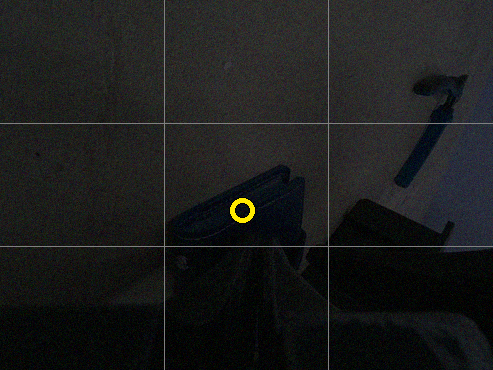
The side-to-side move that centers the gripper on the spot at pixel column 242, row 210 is 0.7 centimeters left.
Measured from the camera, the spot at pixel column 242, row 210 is 14.1 centimeters away.
